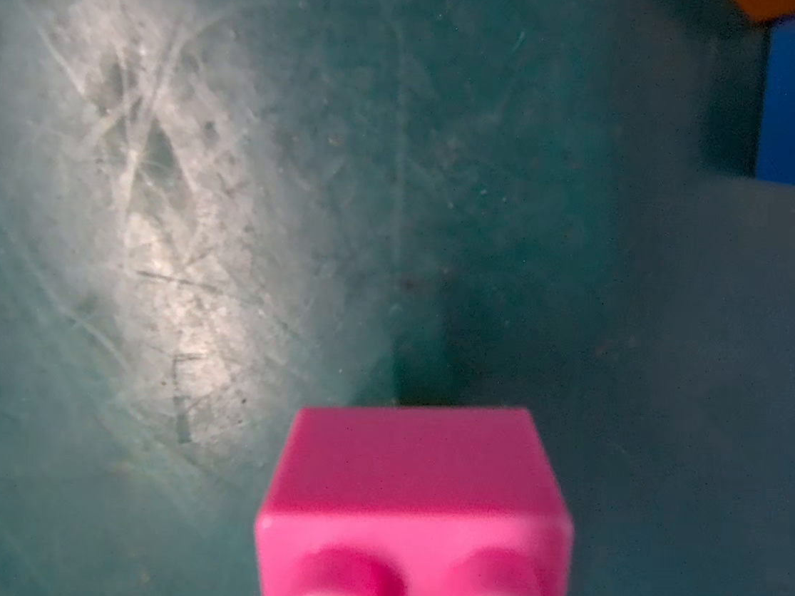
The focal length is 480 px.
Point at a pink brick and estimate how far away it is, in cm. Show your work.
Pixel: (413, 532)
Opposite edges: (260, 573), (567, 573)
Span in the image = 567 - 260 = 307 px
Real span ≈ 4.0 cm
Depth = focal length * real span / span in the image = 480 * 4.0 / 307 = 6.3 cm
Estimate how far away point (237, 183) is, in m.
0.099
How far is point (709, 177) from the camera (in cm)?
10.2
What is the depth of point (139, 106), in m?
0.094
